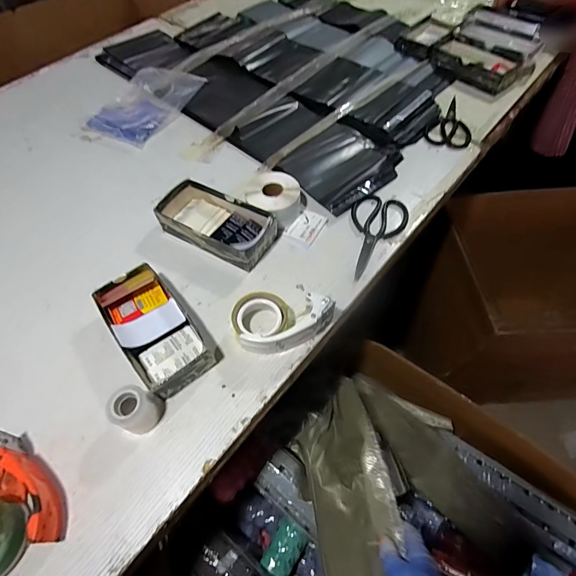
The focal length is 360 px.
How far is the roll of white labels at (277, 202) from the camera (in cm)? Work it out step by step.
Endpoints: (251, 179), (299, 214)
Real span ≈ 11.9 cm
Apparent span = √((299 - 251)² + (214 - 179)²) = 59 px
Depth = focal length · real span / apparent span = 360 · 11.9 / 59 = 72.6 cm
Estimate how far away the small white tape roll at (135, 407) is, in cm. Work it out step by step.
Endpoints: (111, 396), (158, 423)
Real span ≈ 7.8 cm
Apparent span = √((158 - 111)² + (423 - 396)²) = 54 px
Depth = focal length · real span / apparent span = 360 · 7.8 / 54 = 52.0 cm
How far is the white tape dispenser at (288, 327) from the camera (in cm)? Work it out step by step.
Endpoints: (231, 322), (334, 309)
Real span ≈ 16.7 cm
Apparent span = √((334 - 231)² + (322 - 309)²) = 104 px
Depth = focal length · real span / apparent span = 360 · 16.7 / 104 = 57.8 cm
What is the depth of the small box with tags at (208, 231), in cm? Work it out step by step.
Endpoints: (163, 197), (269, 248)
Real span ≈ 23.1 cm
Apparent span = √((269 - 163)² + (248 - 197)²) = 118 px
Depth = focal length · real span / apparent span = 360 · 23.1 / 118 = 70.5 cm
